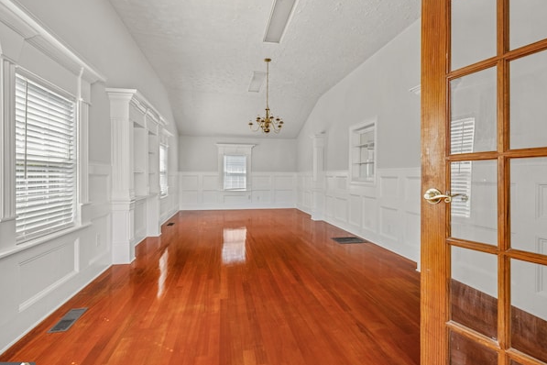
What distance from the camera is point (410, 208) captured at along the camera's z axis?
3.68 meters

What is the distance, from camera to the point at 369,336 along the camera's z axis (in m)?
1.90

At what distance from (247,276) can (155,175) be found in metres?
3.16

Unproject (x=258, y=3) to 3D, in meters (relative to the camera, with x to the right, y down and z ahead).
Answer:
(-0.19, -2.27, 3.48)

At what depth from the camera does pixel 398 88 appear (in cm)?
394

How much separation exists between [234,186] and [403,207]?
20.8ft

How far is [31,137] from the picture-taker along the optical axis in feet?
6.72

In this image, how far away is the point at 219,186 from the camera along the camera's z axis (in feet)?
30.1

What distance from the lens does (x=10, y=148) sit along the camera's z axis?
5.80ft

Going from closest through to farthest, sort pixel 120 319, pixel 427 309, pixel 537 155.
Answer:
pixel 537 155, pixel 427 309, pixel 120 319

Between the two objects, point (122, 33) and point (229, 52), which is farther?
point (229, 52)

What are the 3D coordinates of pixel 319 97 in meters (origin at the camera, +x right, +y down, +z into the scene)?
(1.20, -2.22, 7.17)

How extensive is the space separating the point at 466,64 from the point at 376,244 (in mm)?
3869

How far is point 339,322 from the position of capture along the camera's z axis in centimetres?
208

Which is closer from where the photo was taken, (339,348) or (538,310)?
(538,310)

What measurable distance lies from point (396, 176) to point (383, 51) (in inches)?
78.6

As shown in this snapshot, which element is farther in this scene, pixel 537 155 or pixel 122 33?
pixel 122 33

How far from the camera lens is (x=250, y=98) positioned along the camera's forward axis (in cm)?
709

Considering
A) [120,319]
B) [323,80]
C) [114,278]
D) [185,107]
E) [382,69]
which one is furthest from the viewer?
[185,107]

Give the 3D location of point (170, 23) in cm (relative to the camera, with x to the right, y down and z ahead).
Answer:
(-145, -224, 385)

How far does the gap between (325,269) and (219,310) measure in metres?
1.52

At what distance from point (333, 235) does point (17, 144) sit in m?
4.66

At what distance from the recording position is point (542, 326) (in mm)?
908
